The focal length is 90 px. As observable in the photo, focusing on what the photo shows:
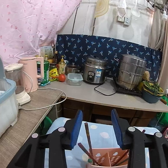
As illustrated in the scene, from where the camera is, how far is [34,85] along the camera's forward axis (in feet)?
2.044

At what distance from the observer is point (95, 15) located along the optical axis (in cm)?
86.2

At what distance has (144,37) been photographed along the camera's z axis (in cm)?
99.7

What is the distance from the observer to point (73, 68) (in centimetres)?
106.7

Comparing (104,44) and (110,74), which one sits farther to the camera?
(110,74)

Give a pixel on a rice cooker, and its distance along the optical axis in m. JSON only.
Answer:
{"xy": [95, 71], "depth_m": 0.892}

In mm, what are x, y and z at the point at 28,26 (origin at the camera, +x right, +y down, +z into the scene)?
(-480, -475, 560)

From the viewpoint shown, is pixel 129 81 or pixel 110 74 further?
pixel 110 74

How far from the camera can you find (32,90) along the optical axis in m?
0.611

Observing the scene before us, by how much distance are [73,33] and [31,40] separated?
648mm

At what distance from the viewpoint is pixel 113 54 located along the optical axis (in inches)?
41.86

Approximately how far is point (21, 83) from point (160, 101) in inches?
50.75

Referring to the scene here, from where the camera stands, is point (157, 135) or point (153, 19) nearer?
point (157, 135)

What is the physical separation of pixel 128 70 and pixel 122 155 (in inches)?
27.70

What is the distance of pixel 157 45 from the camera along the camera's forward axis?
0.881 metres

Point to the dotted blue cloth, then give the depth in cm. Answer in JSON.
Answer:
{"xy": [96, 131], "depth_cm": 44.6}

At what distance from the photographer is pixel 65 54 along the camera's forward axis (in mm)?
1206

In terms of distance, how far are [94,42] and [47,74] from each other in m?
0.678

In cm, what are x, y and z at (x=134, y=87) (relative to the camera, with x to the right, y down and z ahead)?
(50.1, 3.3, 82.1)
